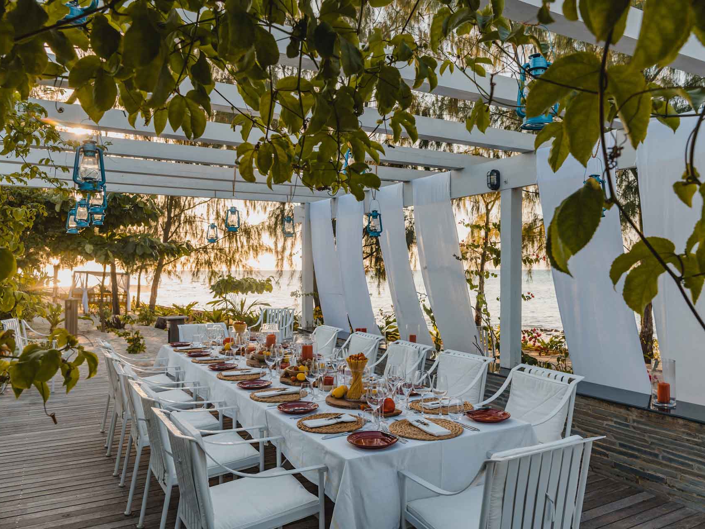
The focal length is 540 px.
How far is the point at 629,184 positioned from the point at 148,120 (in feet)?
21.3

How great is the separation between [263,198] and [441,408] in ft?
19.7

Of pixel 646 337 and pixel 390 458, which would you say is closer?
pixel 390 458

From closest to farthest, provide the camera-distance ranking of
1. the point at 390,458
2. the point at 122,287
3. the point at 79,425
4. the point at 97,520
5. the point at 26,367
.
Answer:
the point at 26,367
the point at 390,458
the point at 97,520
the point at 79,425
the point at 122,287

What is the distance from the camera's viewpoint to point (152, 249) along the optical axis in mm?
10964

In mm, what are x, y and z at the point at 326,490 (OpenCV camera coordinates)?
(-124, 1099, 2641)

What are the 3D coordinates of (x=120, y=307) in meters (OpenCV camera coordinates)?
(-6.34, 1.18, 14.85)

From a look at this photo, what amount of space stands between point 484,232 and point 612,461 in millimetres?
4604

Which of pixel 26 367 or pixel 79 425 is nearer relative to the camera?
pixel 26 367

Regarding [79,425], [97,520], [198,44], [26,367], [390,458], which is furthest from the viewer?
[79,425]

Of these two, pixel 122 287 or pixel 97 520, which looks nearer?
pixel 97 520

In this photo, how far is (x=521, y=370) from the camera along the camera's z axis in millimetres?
5045

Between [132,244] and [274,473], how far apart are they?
912 cm

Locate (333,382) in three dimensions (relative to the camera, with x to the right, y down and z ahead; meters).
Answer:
(-0.14, 0.84, 3.85)

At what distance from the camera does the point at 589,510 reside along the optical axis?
135 inches

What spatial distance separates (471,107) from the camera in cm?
561

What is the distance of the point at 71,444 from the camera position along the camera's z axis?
15.7ft

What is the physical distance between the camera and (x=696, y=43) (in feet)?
10.3

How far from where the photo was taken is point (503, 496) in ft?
6.84

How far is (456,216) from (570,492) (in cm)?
602

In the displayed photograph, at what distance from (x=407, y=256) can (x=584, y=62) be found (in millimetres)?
6619

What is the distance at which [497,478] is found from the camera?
2.05 m

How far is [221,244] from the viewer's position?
41.7ft
